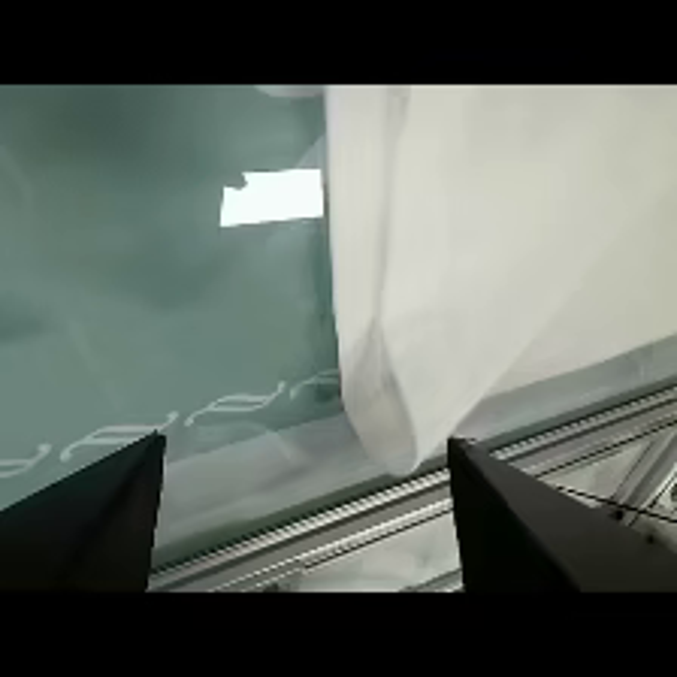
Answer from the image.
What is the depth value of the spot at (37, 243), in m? 0.155 m
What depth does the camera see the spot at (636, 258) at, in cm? 29.1 cm
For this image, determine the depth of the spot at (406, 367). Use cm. 25.8 cm
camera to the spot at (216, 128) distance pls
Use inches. 6.2 in
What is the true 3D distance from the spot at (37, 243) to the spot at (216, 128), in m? 0.046 m
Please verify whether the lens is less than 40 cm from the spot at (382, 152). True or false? True
